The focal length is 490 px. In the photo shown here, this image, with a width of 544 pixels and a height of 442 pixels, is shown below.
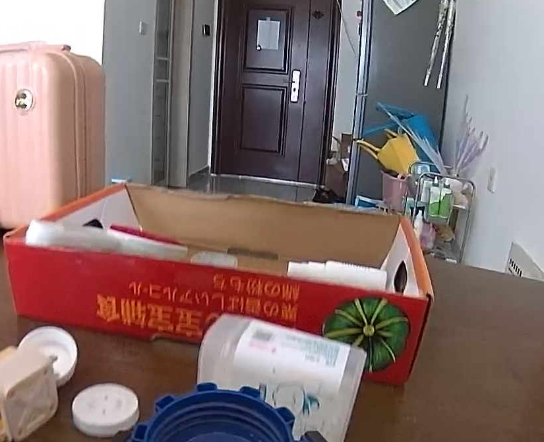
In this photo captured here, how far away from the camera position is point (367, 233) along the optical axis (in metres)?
0.529

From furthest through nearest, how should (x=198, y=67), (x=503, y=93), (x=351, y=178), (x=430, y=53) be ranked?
(x=198, y=67) → (x=351, y=178) → (x=430, y=53) → (x=503, y=93)

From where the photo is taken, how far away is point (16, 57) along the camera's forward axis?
1.680 ft

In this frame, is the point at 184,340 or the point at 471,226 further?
the point at 471,226

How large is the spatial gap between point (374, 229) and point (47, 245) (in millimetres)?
346

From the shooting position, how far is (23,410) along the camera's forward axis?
0.231 metres

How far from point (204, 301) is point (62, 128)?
1.097ft

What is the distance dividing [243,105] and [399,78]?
2.160 meters

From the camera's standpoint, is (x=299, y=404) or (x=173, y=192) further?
(x=173, y=192)

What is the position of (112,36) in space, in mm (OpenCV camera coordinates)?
(-914, -1156, 2729)

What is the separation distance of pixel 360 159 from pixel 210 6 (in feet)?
7.978

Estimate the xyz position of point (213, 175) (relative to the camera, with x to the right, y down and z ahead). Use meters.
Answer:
(-0.582, -0.470, 4.949)

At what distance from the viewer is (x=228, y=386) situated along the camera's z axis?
240 mm

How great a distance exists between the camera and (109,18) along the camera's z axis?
8.701 feet

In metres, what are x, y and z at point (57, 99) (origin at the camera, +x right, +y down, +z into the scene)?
(-0.244, -0.152, 0.529)

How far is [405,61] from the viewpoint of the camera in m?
2.840

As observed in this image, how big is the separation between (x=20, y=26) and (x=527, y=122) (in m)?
2.778

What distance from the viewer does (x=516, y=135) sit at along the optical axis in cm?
153.3

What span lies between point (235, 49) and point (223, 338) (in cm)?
472.0

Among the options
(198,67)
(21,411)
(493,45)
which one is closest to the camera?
(21,411)

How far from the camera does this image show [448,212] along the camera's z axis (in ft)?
6.247

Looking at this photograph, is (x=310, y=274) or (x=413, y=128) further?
(x=413, y=128)

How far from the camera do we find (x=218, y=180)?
4.711m
